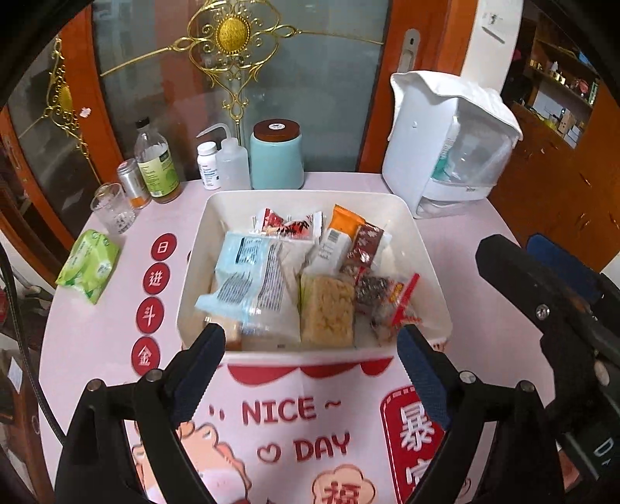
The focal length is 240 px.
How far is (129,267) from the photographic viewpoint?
13.79 inches

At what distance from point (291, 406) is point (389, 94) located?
1.933 feet

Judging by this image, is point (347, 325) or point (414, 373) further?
point (347, 325)

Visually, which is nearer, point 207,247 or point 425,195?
point 207,247

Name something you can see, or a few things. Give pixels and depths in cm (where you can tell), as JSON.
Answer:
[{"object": "dark red pack", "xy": [364, 244], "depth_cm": 35.3}, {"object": "glass", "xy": [112, 209]}, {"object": "white tray", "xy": [417, 241], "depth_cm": 31.9}, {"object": "green-labelled bottle", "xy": [156, 166], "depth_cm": 36.9}, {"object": "green tissue pack", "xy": [89, 264]}, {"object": "pale blue pack", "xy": [248, 271], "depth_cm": 28.9}]

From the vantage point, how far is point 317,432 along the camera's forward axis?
241 mm

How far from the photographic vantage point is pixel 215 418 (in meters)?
0.238

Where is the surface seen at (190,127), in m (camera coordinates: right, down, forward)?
(-0.260, -0.298, 0.418)

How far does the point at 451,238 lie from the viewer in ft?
1.468

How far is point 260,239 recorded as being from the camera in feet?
1.033

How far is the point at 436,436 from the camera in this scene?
232mm

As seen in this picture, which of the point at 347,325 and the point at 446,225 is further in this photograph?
the point at 446,225

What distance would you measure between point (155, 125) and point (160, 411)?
0.564 meters

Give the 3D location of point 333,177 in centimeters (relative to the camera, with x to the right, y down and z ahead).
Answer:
(5.8, -19.6, 52.4)

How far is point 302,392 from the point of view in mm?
271

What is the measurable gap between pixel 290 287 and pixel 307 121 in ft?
1.276

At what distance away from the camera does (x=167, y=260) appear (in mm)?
367

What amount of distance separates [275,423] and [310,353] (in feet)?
0.397
